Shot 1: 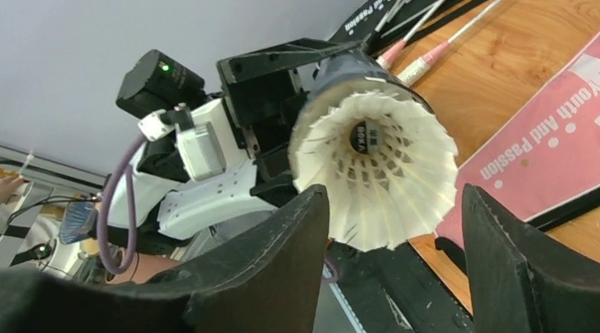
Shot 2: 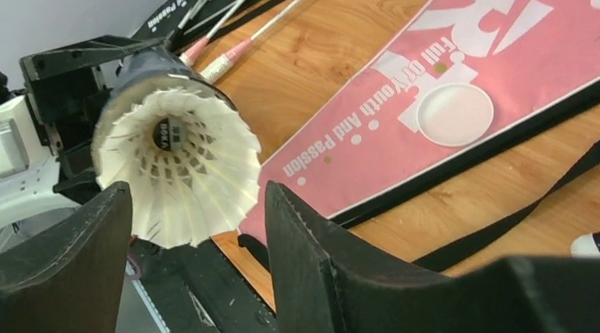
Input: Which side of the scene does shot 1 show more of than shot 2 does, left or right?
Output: Left.
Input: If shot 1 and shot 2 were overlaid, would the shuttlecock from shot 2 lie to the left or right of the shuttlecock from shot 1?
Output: Left.
